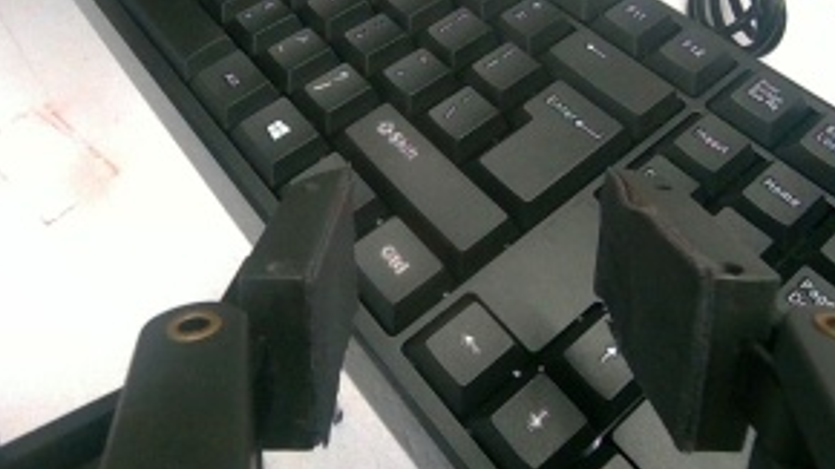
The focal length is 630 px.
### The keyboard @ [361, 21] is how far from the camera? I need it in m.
Estimated at 0.183 m.

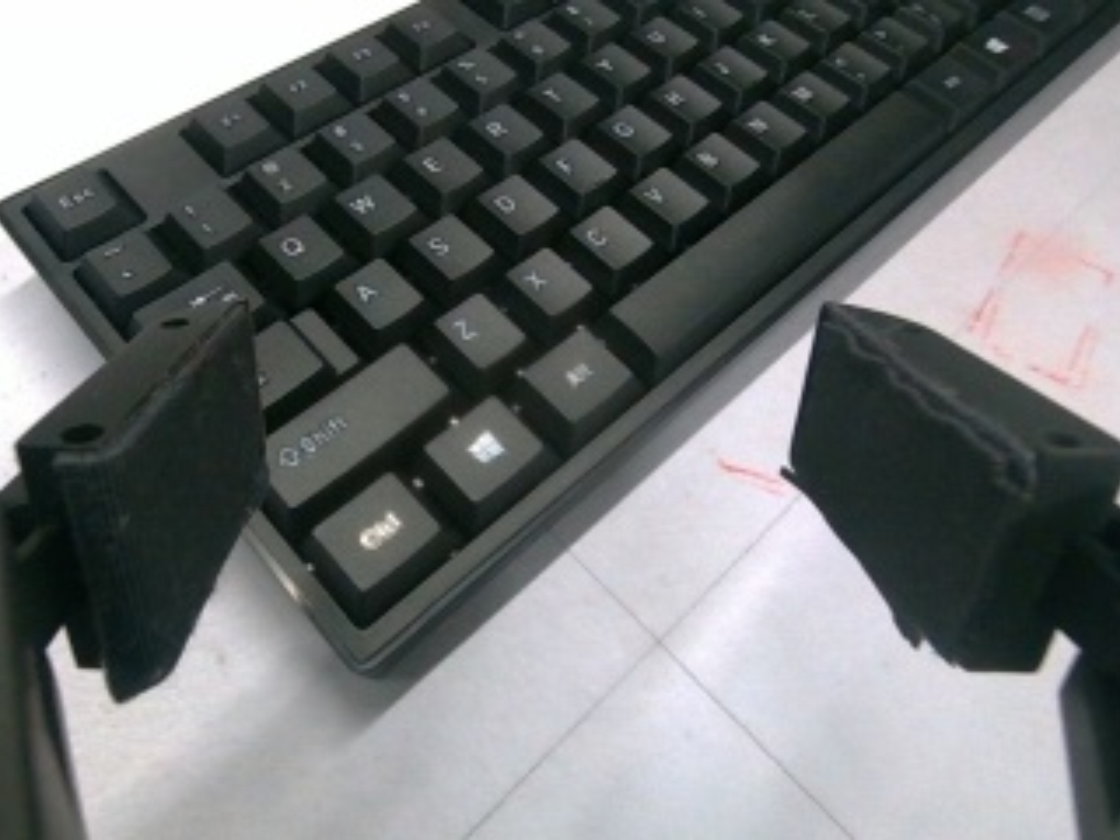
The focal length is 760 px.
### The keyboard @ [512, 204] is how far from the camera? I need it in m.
Estimated at 0.163 m.

